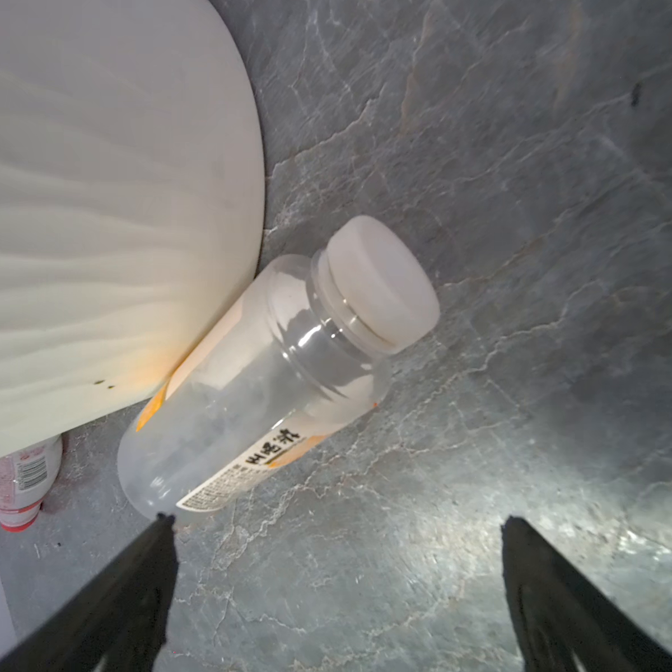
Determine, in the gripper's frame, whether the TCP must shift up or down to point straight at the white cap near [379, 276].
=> You'd move up.
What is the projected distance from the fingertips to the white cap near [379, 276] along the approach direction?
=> Looks like 32mm.
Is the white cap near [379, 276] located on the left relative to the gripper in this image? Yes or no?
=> No.
